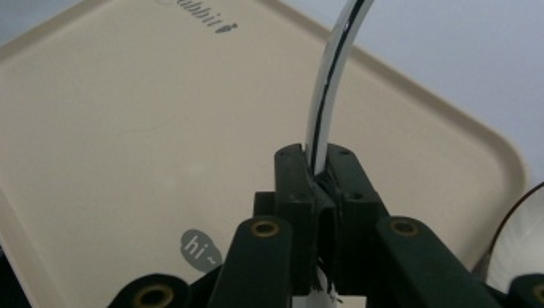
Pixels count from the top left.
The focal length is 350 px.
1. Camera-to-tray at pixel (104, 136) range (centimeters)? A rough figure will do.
26 cm
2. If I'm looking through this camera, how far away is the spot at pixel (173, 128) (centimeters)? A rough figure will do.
25 cm
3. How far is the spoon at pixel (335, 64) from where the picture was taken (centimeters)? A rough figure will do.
10 cm
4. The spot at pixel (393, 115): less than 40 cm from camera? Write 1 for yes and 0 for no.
1
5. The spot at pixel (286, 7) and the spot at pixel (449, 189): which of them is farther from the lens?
the spot at pixel (286, 7)
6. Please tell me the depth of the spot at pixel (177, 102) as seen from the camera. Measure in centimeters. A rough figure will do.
26 cm
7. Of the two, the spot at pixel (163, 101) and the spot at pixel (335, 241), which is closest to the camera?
the spot at pixel (335, 241)
